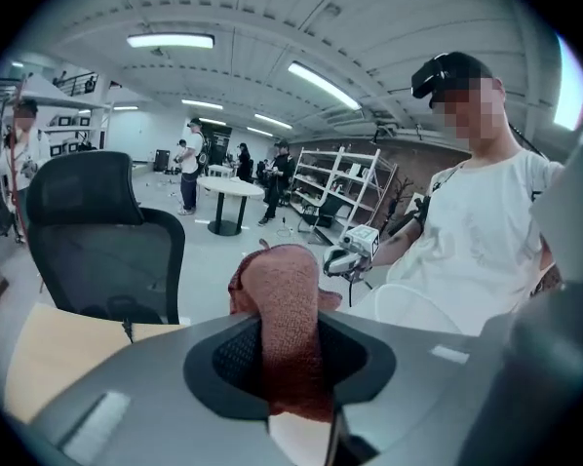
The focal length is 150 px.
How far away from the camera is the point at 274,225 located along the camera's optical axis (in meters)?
2.96

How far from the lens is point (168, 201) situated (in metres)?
2.44

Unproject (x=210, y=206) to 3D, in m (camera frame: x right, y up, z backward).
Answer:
(-1.737, 0.585, -2.869)

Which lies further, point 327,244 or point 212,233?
point 327,244

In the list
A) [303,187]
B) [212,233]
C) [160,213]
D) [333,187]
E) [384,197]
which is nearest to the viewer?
[160,213]

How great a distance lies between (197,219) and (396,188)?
356.6 centimetres

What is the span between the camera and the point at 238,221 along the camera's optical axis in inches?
90.14

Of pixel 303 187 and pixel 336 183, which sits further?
pixel 303 187

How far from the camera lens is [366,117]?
85.50 inches

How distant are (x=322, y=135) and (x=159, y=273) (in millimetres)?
5371

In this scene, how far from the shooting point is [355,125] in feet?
8.58

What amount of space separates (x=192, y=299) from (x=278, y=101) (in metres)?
4.47

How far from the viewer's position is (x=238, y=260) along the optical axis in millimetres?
1737

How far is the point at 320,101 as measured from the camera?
8.486 ft

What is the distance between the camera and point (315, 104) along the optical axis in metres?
2.78

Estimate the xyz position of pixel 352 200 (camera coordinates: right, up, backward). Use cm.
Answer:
(108.5, 58.4, -249.6)

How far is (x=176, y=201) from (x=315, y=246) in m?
3.00
